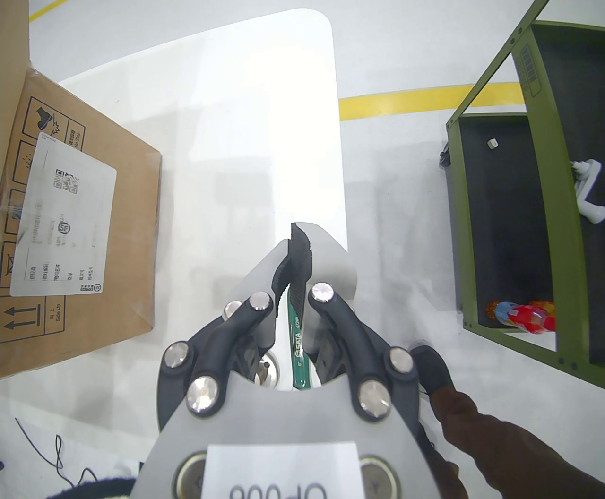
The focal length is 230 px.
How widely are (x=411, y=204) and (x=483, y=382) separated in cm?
66.1

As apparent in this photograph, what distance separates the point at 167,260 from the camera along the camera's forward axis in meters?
0.287

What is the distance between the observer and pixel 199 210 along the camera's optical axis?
11.18 inches

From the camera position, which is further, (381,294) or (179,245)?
(381,294)

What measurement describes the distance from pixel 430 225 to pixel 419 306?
0.958 ft

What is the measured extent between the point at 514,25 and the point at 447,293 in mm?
1187

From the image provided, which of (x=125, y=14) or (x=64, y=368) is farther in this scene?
(x=125, y=14)

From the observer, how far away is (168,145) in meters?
0.305

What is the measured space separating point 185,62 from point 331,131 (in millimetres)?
249

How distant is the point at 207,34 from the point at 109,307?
1.289 feet

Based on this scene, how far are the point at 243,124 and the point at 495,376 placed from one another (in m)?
1.060

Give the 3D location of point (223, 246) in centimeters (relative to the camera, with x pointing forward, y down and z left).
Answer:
(27.2, 0.7, 8.3)

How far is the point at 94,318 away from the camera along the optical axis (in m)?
0.222

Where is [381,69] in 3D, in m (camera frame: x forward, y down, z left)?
(0.889, -0.707, -0.367)

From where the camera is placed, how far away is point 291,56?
283 mm

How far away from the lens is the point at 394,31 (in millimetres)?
902

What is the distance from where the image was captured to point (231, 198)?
27.7 cm

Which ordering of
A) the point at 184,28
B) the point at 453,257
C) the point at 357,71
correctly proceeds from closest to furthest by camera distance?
the point at 453,257
the point at 357,71
the point at 184,28

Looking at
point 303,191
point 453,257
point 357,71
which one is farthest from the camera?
point 357,71

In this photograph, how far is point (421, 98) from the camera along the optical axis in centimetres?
84.7

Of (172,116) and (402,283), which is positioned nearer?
(172,116)

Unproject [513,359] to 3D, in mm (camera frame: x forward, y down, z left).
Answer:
(701, 404, -756)

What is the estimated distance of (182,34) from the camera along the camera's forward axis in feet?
3.652
